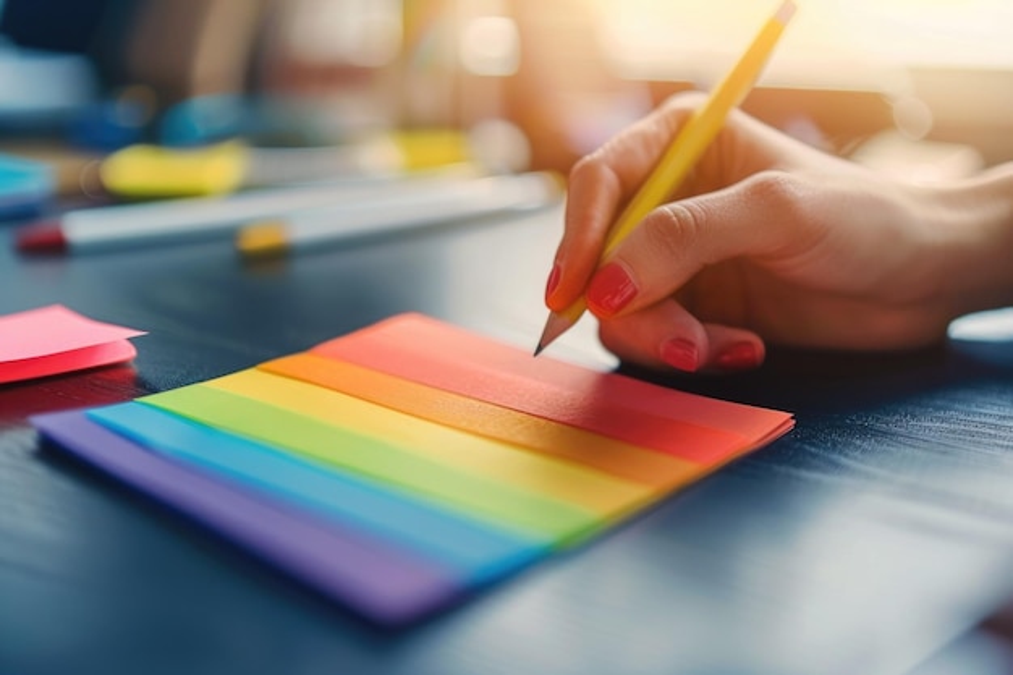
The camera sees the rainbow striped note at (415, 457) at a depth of 269 mm.
